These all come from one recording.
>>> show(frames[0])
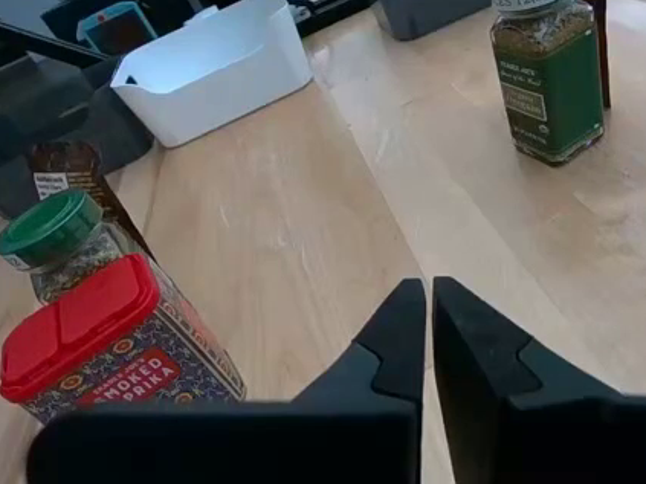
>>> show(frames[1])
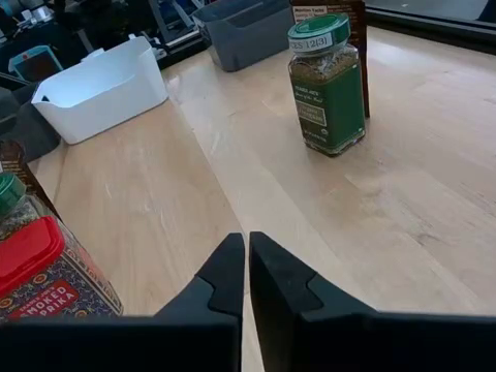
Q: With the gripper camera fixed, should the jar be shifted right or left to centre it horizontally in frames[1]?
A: Left.
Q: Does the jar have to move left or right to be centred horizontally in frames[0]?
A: Left.
